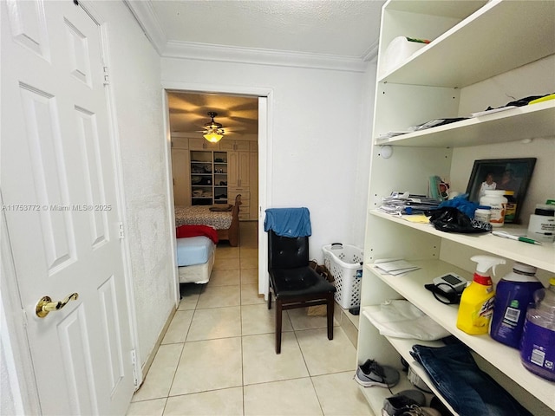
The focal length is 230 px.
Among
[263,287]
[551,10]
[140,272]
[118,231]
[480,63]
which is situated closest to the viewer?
[551,10]

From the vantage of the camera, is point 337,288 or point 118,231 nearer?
point 118,231

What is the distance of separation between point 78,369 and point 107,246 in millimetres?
507

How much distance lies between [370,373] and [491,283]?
37.9 inches

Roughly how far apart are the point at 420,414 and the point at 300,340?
97 cm

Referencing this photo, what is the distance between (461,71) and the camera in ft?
3.25

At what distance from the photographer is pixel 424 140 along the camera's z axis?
3.45 ft

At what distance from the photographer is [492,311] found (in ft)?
2.45

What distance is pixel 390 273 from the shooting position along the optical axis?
117cm

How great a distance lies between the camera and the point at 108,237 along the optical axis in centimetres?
114

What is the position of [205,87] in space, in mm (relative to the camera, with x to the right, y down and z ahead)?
(-634, -1073, 1997)

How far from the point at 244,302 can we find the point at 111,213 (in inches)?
64.9

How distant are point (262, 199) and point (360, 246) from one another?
43.7 inches

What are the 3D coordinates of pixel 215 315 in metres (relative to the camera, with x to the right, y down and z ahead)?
(-0.60, 1.04, 2.19)

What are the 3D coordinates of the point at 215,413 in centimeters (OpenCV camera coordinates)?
(-36, 118, 129)

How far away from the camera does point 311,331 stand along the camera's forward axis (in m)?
1.99

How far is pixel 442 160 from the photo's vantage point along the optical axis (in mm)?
1247

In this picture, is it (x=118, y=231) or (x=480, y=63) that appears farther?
(x=118, y=231)

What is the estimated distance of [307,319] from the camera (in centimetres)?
214

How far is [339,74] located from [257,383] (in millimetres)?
2640

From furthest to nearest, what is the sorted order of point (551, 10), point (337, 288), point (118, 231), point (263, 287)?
point (263, 287) → point (337, 288) → point (118, 231) → point (551, 10)

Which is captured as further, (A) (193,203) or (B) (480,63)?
(A) (193,203)

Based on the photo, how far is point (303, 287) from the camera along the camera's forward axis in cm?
179
